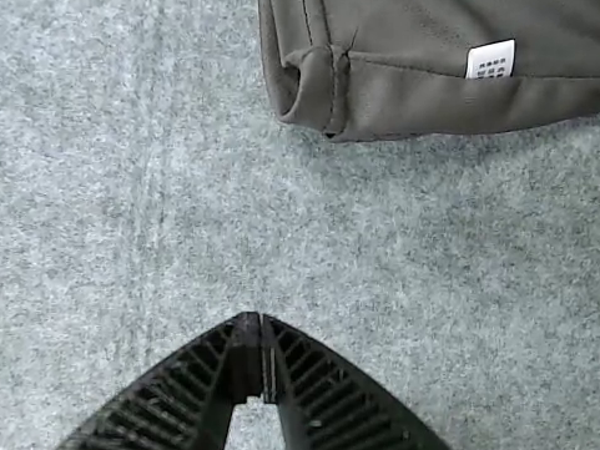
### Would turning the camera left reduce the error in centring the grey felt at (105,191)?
Yes

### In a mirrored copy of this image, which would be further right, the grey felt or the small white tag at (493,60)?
The grey felt

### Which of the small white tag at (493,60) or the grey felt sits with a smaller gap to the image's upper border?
The small white tag

